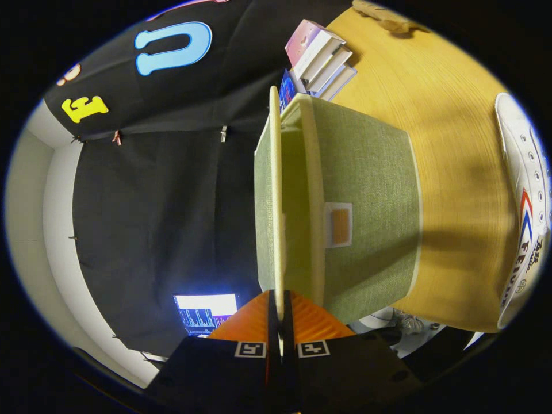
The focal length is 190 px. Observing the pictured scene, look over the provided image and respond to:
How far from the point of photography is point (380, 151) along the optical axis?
17.5 centimetres

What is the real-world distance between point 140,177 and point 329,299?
112.9cm

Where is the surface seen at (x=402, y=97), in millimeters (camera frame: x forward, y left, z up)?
(193, -194, 200)

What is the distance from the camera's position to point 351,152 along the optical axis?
0.16 m

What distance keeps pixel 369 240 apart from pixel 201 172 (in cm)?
95.8

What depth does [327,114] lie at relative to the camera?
0.501 feet

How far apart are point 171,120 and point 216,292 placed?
3.671 ft

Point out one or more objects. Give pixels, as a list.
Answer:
- wooden table (455, 172)
- white shoe (526, 207)

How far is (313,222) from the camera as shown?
14.4 centimetres

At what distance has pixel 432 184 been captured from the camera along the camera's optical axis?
0.18 meters

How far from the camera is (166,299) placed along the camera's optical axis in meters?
0.85

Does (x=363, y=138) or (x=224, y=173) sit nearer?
(x=363, y=138)

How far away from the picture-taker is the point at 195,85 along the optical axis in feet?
2.05

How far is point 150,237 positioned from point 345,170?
1060 mm

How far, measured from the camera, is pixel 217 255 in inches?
37.19

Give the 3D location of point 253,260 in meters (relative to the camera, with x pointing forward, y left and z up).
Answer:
(0.986, 0.122, -0.335)

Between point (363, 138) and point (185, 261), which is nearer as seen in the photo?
point (363, 138)

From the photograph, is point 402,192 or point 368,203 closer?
point 368,203
